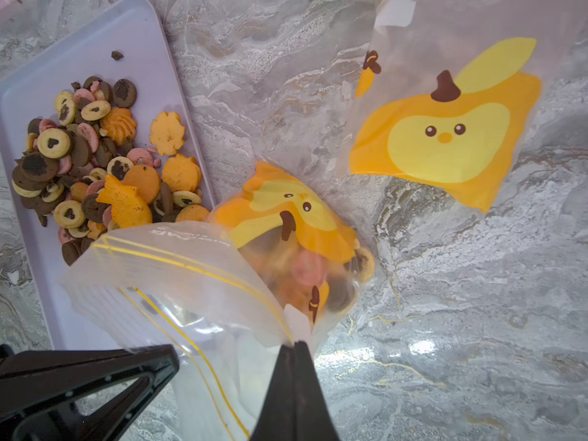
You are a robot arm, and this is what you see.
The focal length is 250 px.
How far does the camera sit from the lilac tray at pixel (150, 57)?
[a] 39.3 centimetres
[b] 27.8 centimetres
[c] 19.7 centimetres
[b] 27.8 centimetres
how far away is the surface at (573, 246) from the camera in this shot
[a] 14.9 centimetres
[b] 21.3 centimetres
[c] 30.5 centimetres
[b] 21.3 centimetres
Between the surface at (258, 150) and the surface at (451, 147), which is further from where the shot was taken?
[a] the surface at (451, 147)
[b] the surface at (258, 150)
[b] the surface at (258, 150)
